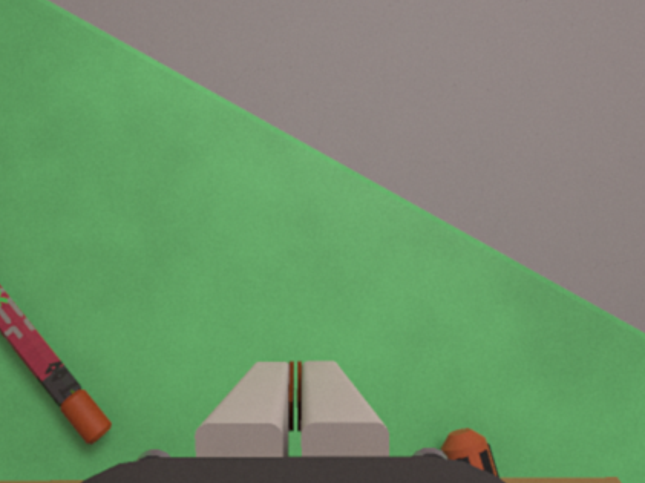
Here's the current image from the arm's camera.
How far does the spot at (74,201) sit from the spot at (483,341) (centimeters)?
12.4

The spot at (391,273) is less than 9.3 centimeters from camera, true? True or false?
False

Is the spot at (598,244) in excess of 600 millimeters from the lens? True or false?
True

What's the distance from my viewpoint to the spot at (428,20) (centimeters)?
105.3

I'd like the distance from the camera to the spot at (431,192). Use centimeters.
102.8

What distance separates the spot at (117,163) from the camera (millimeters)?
201

